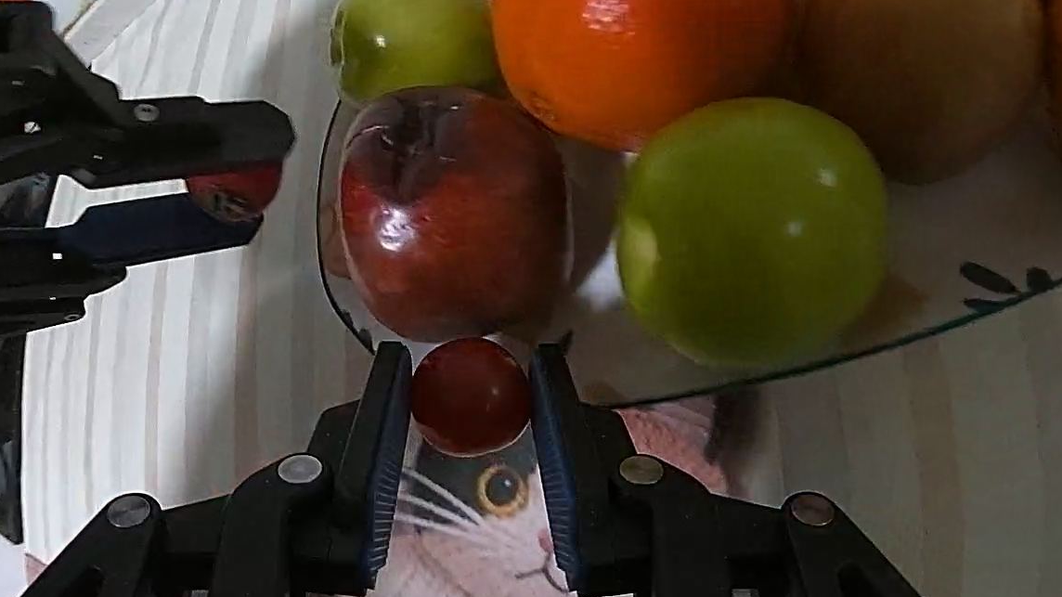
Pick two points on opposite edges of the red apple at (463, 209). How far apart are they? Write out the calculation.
Actual size ≈ 5.0 cm
Edge pixels: (342, 227), (566, 194)
Apparent size = sqrt((566 - 342)^2 + (227 - 194)^2) = 226 px
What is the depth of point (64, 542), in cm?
26.0
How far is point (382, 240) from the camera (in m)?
0.119
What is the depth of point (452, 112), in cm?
12.6
